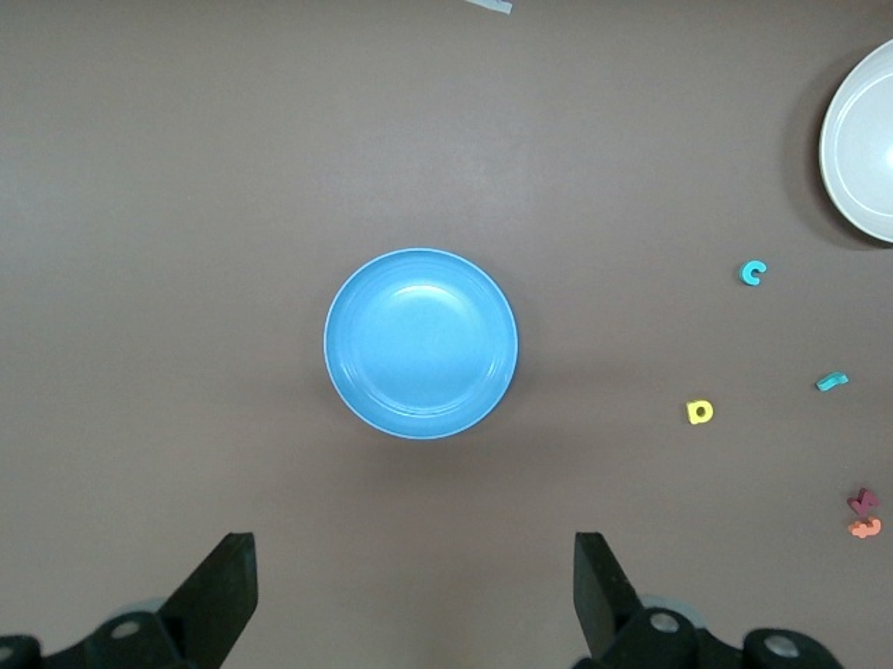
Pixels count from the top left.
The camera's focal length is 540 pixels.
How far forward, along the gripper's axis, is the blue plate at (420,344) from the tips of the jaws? 16.1 in
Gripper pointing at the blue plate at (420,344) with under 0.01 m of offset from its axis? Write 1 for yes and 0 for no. 0
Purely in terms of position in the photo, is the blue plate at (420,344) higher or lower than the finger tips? higher
